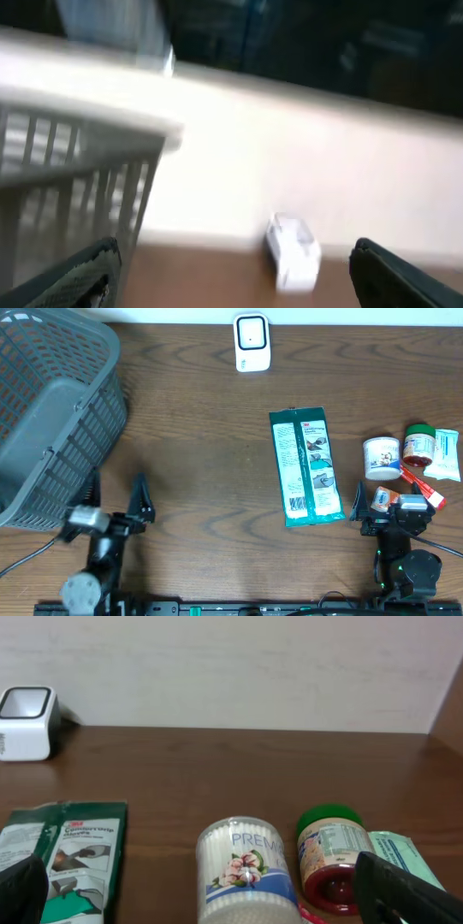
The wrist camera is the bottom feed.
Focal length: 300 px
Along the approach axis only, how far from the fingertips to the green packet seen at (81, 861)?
149 mm.
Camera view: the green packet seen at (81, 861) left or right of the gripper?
The green packet seen at (81, 861)? left.
